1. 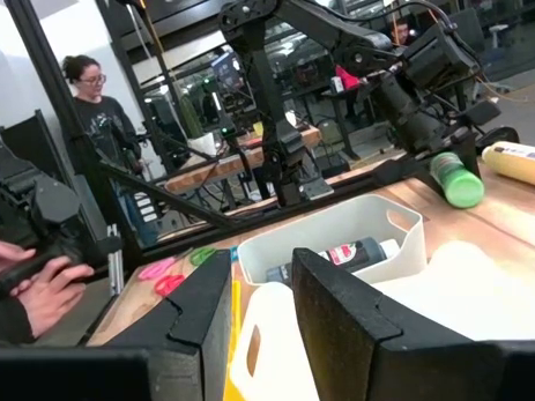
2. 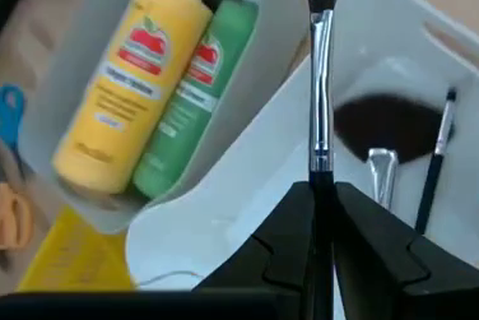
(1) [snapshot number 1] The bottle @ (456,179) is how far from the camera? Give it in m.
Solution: 0.520
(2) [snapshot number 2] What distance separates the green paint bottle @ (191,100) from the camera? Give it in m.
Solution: 0.259
